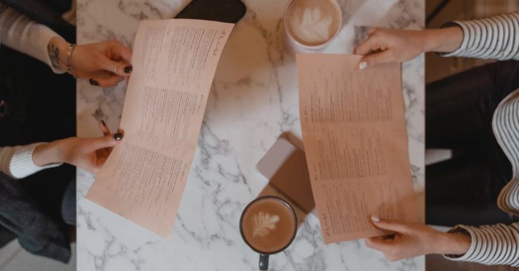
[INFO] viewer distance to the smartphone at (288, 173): 27.1 inches
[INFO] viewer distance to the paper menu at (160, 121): 25.3 inches
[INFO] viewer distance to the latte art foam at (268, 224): 25.4 inches
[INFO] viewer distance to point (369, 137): 27.0 inches
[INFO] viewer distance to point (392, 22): 28.1 inches
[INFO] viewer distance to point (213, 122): 27.5 inches
